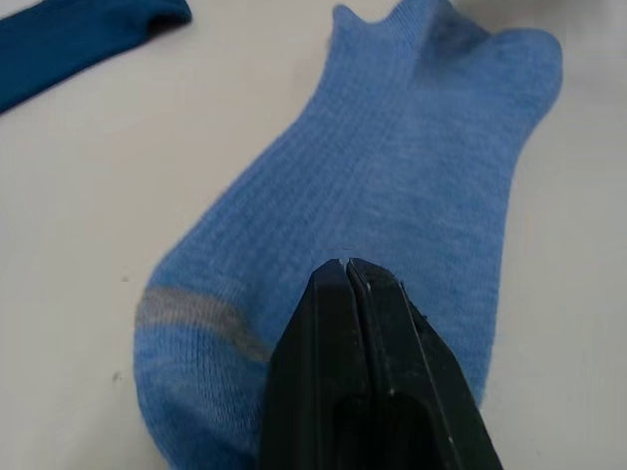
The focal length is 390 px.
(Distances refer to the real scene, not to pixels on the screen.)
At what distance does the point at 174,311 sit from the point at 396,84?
0.117 meters

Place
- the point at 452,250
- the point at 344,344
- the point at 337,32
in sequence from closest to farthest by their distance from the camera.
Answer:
the point at 344,344 < the point at 452,250 < the point at 337,32

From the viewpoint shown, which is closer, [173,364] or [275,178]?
[173,364]

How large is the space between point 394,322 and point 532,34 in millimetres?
163

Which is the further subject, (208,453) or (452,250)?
(452,250)

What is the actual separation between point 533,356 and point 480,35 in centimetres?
14.4

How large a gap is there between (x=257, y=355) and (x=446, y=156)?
0.086m

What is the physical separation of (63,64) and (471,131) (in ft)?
0.655

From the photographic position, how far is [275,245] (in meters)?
0.103

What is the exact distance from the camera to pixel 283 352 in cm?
6.6

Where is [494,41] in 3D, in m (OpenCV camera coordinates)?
(0.078, -0.083, 0.168)

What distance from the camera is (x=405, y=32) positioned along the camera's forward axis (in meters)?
0.169

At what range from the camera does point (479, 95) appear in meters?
0.148

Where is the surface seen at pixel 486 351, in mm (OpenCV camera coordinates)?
(42, 28, 96)

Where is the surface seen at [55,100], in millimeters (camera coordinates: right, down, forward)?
(-123, -64, 184)

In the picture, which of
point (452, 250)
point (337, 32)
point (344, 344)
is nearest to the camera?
point (344, 344)

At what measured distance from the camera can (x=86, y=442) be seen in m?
0.086

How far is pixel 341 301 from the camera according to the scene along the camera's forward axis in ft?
0.235

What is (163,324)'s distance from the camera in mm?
82

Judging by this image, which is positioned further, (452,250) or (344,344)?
(452,250)

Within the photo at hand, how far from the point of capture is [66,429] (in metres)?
0.090

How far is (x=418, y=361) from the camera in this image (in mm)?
61
